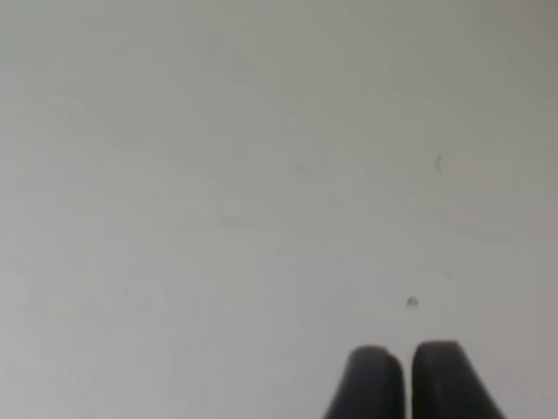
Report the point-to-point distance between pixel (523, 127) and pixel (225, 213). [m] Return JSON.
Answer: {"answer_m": 0.069}
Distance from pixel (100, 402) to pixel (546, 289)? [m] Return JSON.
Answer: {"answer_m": 0.105}
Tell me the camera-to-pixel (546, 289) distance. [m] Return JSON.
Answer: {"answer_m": 0.220}
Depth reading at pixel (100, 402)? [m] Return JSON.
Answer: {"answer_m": 0.227}
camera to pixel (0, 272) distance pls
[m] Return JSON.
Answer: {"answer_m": 0.220}
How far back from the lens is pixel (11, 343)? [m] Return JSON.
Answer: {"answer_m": 0.224}
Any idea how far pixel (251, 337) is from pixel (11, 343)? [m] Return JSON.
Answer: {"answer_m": 0.053}
